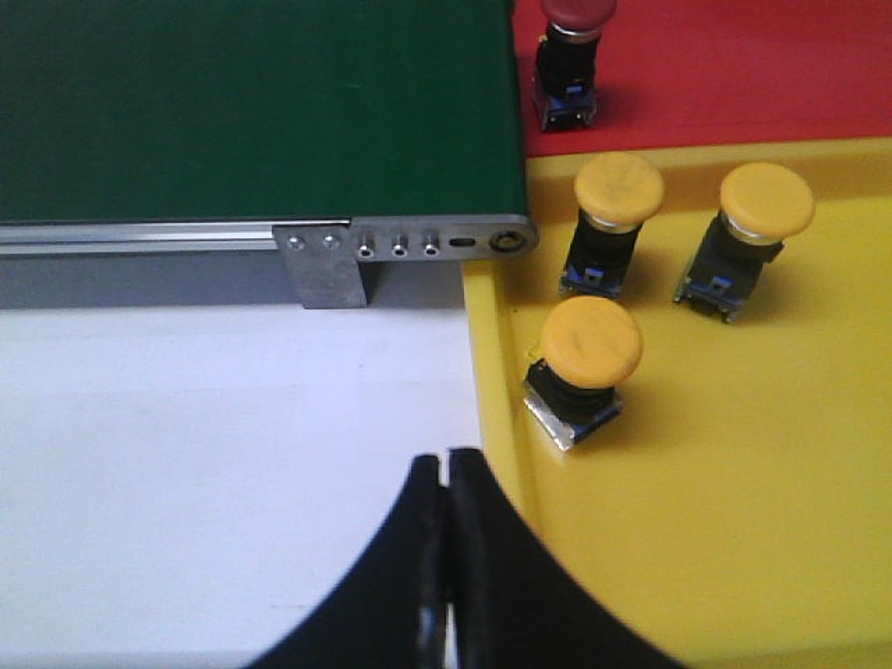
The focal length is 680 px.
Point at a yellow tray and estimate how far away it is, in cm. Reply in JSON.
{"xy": [722, 514], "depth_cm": 29.6}
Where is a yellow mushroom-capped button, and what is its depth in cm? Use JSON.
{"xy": [590, 335], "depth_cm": 25.5}
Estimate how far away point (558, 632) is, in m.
0.065
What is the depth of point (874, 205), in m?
0.377
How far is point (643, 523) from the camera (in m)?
0.296
